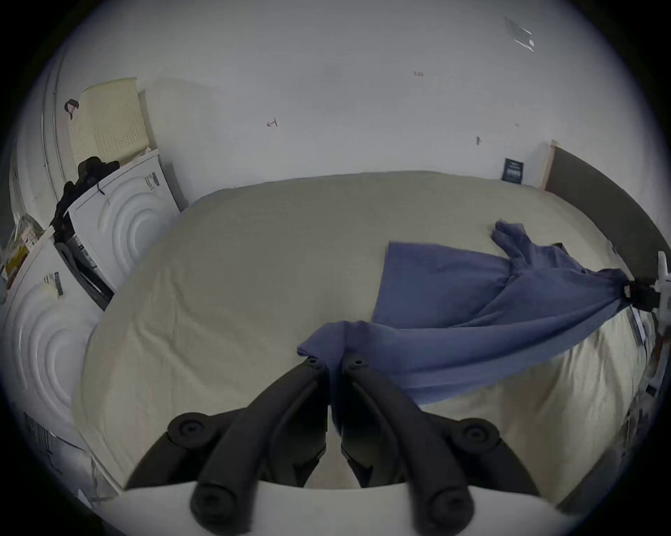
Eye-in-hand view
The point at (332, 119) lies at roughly 0.68 meters from the camera.
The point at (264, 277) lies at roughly 0.35 meters from the camera.
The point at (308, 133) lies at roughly 0.72 meters from the camera.
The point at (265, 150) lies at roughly 0.76 meters from the camera.
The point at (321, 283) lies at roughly 0.32 meters from the camera.
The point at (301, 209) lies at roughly 0.54 meters from the camera.
